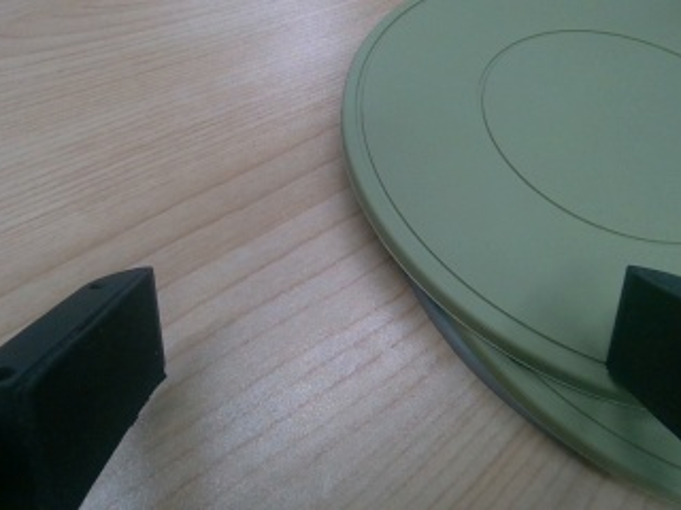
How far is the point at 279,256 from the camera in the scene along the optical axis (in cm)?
12.4

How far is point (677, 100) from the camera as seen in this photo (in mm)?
137

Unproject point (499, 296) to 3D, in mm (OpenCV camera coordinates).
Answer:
(33, 9, 96)

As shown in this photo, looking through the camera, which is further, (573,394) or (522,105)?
(522,105)

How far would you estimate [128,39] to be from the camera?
0.535 feet

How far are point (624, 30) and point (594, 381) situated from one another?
0.133 metres

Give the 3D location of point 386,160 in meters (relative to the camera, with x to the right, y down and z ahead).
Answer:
(0.011, -0.023, 0.112)

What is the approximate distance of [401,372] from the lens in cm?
11.0

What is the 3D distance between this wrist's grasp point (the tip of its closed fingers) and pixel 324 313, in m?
0.014

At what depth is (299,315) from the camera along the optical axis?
11.6 cm

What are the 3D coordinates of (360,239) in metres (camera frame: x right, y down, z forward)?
(0.006, -0.004, 0.128)

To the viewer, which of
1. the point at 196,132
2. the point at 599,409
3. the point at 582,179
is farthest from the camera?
the point at 196,132

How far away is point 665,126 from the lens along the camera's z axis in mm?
129

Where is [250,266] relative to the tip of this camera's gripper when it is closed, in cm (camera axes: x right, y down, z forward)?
(-3.2, -0.4, 0.8)

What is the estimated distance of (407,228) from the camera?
4.01 inches

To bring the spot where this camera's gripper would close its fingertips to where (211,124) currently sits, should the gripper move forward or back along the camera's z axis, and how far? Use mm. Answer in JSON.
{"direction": "forward", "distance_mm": 32}

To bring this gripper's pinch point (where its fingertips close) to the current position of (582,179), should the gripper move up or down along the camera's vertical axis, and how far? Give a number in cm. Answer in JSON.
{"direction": "up", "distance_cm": 2.6}

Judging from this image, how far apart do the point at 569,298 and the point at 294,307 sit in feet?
0.206

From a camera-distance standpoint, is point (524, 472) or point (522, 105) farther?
point (522, 105)

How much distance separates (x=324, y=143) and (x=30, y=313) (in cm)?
9.3

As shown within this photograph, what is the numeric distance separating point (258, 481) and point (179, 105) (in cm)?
11.5

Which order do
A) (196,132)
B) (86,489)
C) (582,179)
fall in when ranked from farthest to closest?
(196,132), (582,179), (86,489)

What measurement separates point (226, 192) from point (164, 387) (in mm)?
57

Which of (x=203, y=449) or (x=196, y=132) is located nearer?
(x=203, y=449)

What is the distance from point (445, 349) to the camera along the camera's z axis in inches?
4.48

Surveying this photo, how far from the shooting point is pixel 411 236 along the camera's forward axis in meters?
0.101

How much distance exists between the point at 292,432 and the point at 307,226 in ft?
0.179
